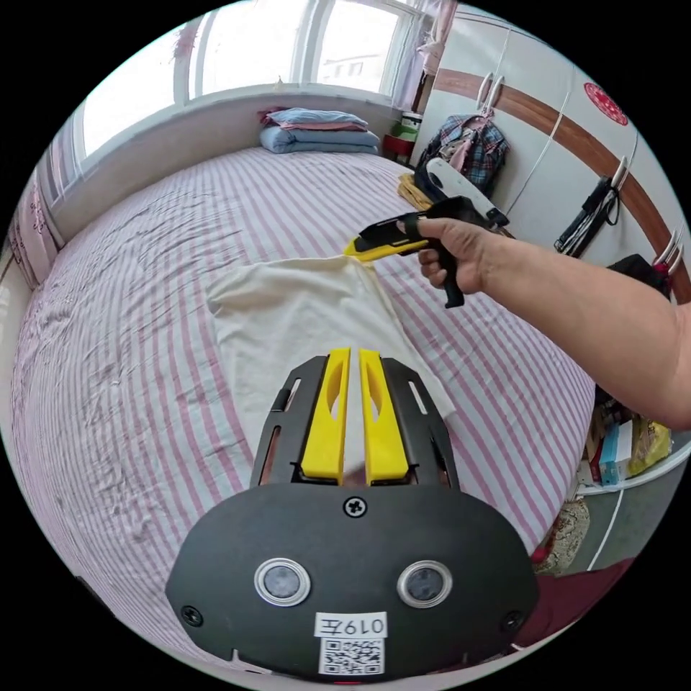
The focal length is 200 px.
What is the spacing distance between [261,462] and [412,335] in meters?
0.267

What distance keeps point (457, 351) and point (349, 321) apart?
17.4cm

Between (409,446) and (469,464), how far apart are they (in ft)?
0.760

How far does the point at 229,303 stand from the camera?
0.832 ft

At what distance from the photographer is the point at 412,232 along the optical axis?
0.687ft

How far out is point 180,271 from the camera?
0.283 meters

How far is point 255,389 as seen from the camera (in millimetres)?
215

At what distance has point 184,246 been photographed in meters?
0.307

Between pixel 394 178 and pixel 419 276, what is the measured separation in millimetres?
517

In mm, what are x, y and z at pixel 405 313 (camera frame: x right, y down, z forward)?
(89, -56, 306)

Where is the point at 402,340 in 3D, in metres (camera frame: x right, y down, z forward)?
(0.067, -0.012, 0.250)

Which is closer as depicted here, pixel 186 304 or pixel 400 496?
pixel 400 496

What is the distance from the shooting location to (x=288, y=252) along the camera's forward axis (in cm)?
32.6

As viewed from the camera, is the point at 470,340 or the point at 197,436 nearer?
the point at 197,436

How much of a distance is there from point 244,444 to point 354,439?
0.123 m

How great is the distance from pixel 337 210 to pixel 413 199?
24.5 cm

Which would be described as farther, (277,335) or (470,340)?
(470,340)

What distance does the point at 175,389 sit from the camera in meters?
0.207

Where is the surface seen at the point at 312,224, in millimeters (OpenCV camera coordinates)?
(-74, -258, 371)

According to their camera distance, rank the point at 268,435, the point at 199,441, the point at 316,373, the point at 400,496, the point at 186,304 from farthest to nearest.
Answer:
the point at 186,304 → the point at 199,441 → the point at 316,373 → the point at 268,435 → the point at 400,496

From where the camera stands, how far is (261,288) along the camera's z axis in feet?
0.881

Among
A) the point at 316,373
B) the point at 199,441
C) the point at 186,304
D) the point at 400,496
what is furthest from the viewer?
the point at 186,304

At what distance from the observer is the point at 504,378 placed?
0.906 ft
